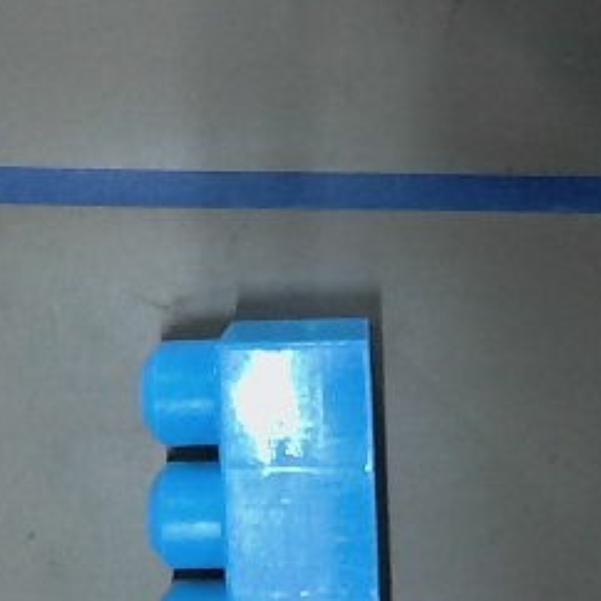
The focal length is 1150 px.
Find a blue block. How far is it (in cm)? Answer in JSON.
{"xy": [284, 540], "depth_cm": 27.8}
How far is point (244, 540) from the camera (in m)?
0.278
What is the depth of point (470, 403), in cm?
30.9
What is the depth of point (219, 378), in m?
0.275
